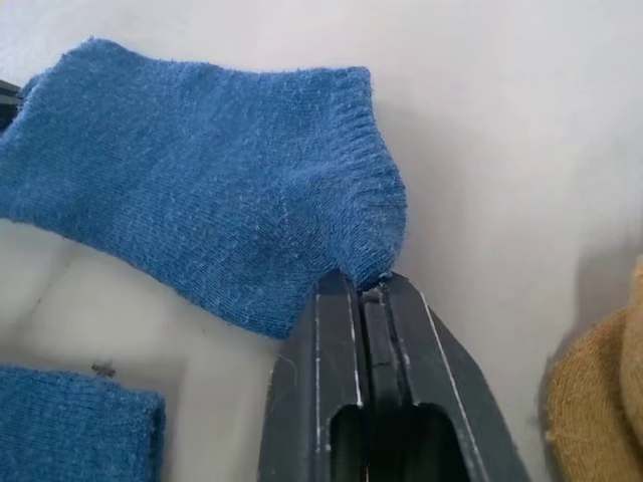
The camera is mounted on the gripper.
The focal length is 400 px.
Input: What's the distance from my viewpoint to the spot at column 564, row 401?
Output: 8.7 cm
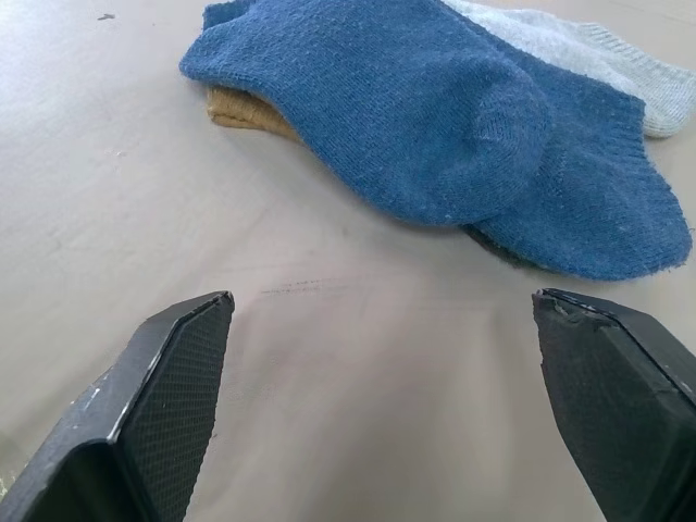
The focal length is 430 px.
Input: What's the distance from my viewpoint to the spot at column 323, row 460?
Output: 10.1 cm
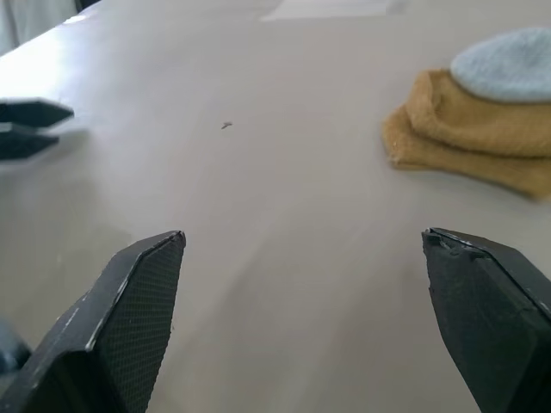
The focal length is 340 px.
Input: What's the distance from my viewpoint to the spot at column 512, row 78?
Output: 17.4 cm
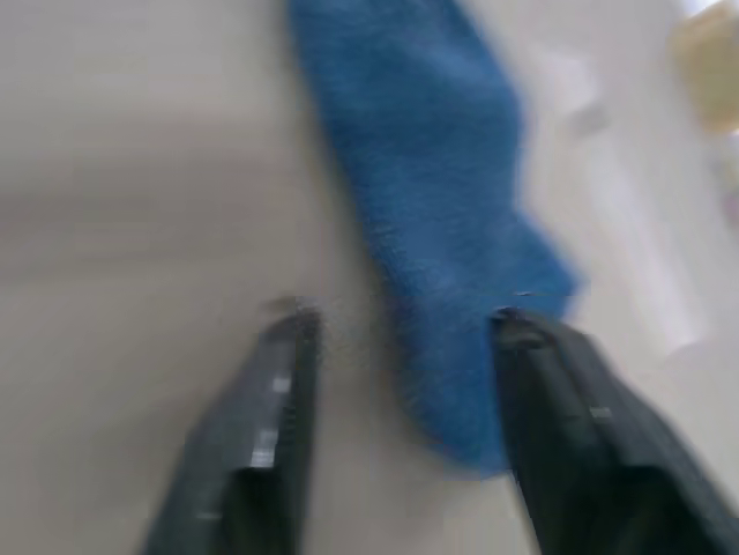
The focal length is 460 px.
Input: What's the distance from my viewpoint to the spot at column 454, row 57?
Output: 14.5 cm
